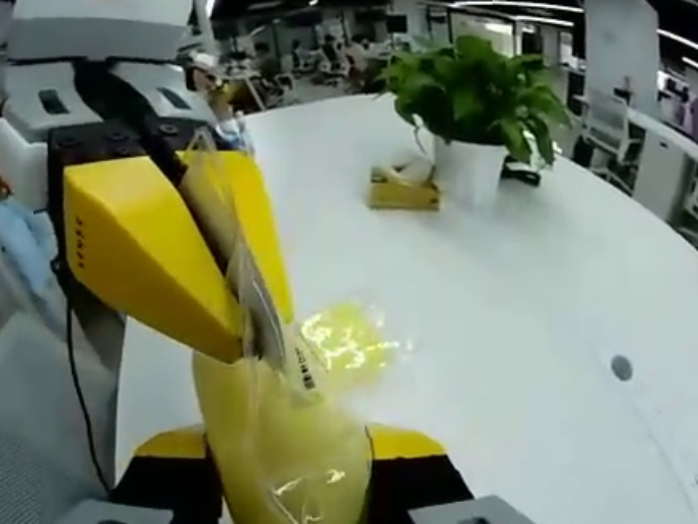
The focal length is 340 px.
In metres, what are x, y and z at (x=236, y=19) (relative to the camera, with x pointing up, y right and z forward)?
(4.161, -1.674, 4.395)

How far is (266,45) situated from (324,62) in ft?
3.344

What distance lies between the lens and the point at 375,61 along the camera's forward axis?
15.643ft

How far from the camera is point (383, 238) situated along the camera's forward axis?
558 millimetres

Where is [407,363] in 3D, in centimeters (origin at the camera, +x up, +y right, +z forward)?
(-11.2, 6.7, 36.1)

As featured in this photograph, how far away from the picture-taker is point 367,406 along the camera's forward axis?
12.60 inches

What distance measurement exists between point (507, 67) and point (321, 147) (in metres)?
0.625

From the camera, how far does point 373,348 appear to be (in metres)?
0.335

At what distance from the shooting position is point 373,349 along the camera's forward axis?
0.334 meters

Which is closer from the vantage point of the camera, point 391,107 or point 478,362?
point 478,362

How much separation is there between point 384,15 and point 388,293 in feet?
18.858

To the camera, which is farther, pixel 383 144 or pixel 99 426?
pixel 383 144

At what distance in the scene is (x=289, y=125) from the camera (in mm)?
1249

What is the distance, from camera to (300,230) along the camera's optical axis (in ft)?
1.945

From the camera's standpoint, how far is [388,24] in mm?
4510

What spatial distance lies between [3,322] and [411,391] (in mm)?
454

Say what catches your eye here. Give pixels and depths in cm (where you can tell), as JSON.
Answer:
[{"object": "potted plant", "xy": [472, 102], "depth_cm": 47.2}, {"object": "clear bag", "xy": [281, 453]}, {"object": "white table", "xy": [528, 285], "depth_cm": 44.9}]

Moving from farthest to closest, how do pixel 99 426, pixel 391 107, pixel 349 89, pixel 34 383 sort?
pixel 349 89 > pixel 391 107 > pixel 99 426 > pixel 34 383
